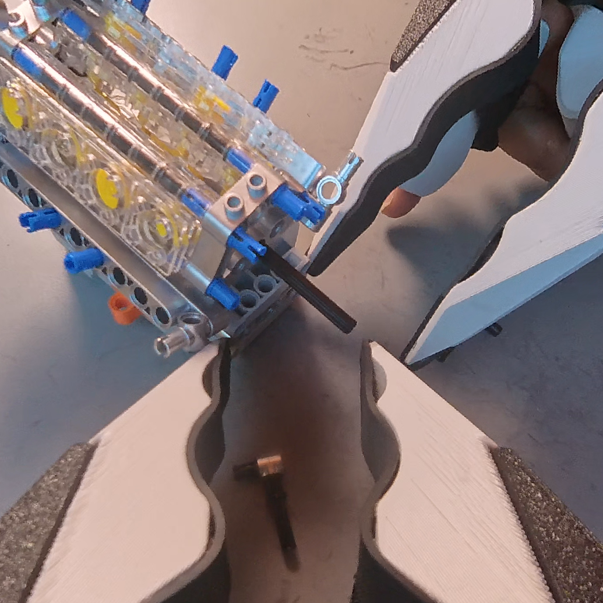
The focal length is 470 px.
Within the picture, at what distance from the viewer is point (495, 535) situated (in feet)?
0.227

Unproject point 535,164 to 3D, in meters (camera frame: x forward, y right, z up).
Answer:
(0.203, 0.093, 0.050)

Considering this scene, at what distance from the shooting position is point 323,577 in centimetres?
13.4

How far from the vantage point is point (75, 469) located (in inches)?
3.25

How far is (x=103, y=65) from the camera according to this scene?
13.6cm

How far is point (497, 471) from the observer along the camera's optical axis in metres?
0.083

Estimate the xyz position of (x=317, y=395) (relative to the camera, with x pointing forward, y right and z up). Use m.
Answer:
(0.167, 0.006, -0.036)

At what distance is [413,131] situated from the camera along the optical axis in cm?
15.7

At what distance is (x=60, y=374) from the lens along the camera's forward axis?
155 mm

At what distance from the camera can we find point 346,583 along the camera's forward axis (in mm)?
134

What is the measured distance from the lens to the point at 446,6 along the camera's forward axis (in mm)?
160
